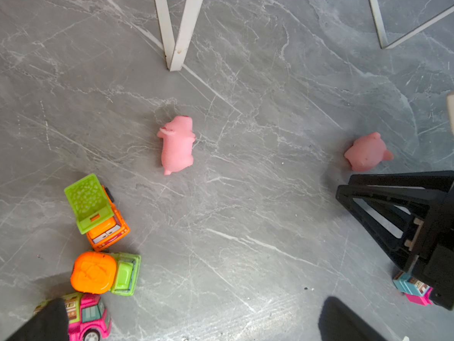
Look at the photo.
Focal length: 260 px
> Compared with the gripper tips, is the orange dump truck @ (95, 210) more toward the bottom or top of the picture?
top
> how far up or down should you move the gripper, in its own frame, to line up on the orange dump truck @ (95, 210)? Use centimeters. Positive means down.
2.6
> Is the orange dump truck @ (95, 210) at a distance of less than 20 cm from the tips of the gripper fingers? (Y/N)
Y
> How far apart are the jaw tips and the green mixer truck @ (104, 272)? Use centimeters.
11.1
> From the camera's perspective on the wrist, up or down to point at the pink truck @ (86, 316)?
down
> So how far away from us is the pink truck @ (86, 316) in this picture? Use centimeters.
18.5
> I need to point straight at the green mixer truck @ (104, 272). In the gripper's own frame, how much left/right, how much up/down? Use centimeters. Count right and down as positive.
[-6.3, 5.8]
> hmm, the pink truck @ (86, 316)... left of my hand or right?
left
